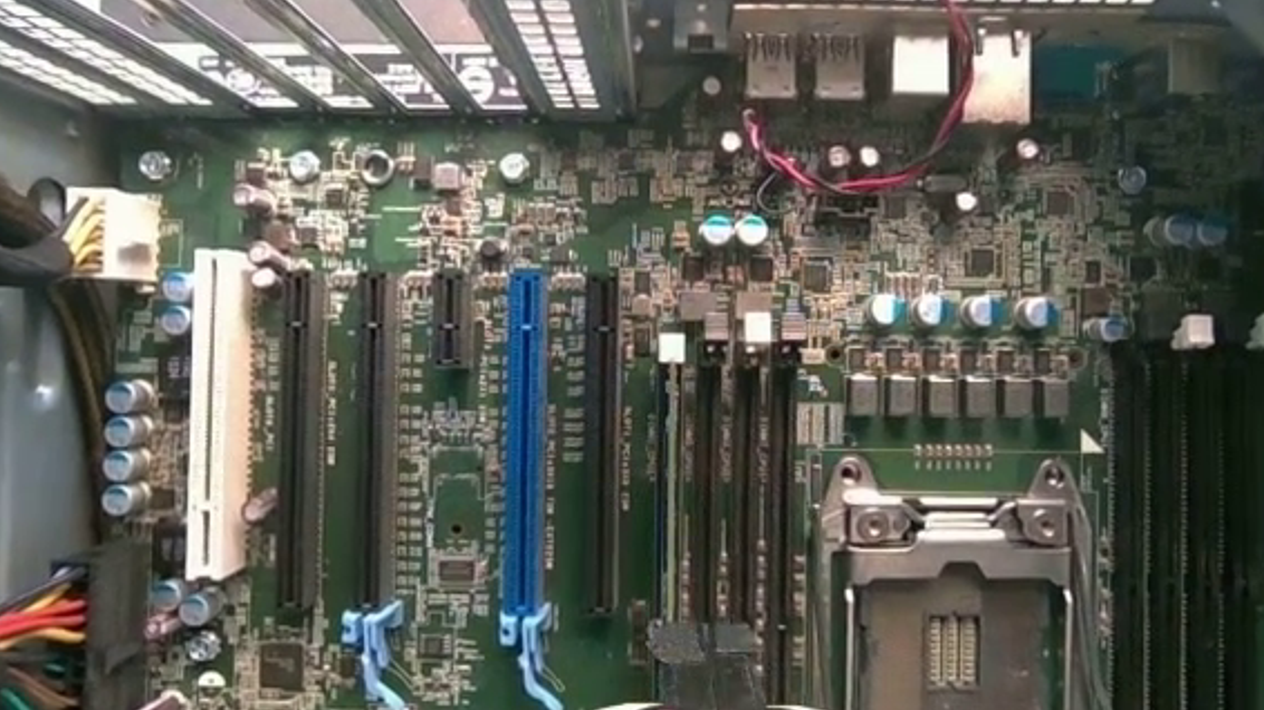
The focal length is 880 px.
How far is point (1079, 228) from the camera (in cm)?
24.3
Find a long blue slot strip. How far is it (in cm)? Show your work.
Pixel: (525, 617)
Edges: (515, 273), (531, 695)
Span in pixels = √((531 − 515)² + (695 − 273)²) = 422 px
Real span ≈ 10.9 cm
Distance from the camera = focal length × real span ÷ span in pixels = 880 × 10.9 ÷ 422 = 22.7 cm
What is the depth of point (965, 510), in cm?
23.7
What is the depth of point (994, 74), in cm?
21.5
